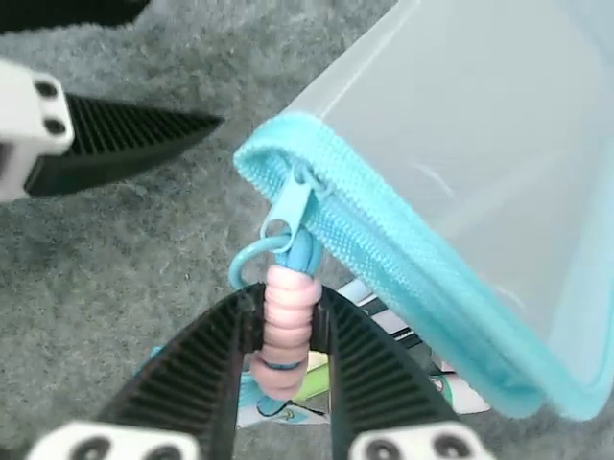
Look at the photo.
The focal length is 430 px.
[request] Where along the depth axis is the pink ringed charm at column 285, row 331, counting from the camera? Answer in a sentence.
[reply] Measured from the camera, the pink ringed charm at column 285, row 331 is 11.6 centimetres away.
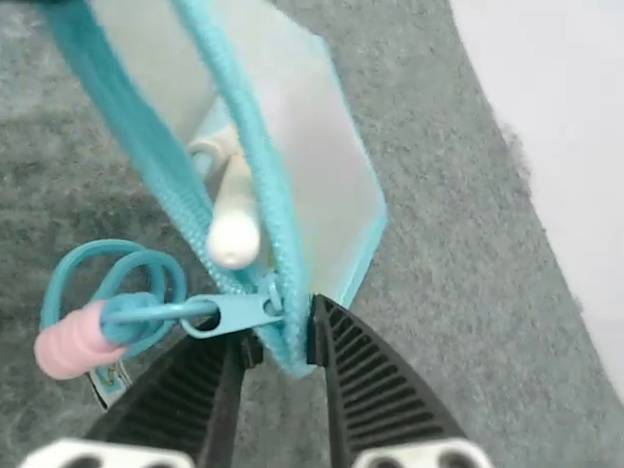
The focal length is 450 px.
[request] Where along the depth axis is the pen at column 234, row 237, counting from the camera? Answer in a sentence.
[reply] Measured from the camera, the pen at column 234, row 237 is 9.4 centimetres away.
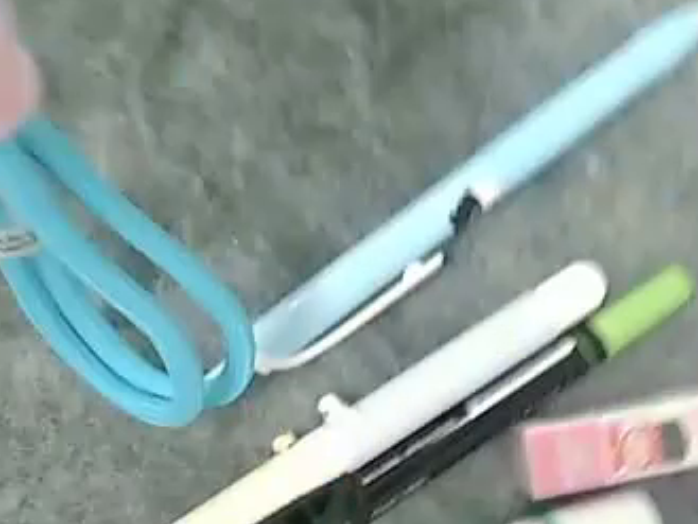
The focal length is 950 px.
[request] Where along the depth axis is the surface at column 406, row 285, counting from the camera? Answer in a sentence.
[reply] Measured from the camera, the surface at column 406, row 285 is 21.0 centimetres away.
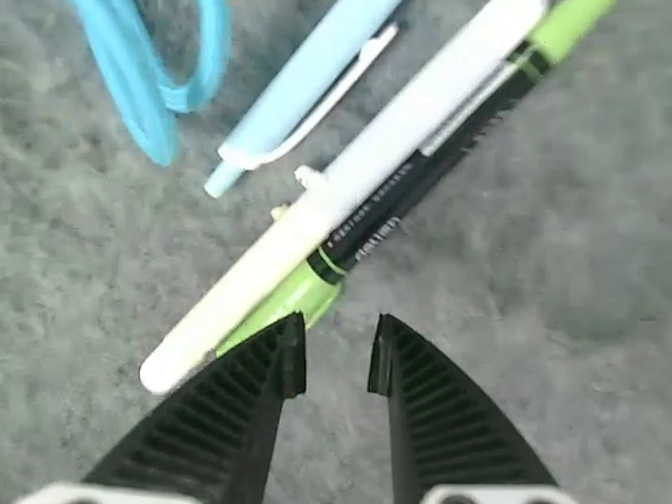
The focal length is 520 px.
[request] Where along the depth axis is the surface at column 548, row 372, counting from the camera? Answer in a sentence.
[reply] Measured from the camera, the surface at column 548, row 372 is 15.7 centimetres away.
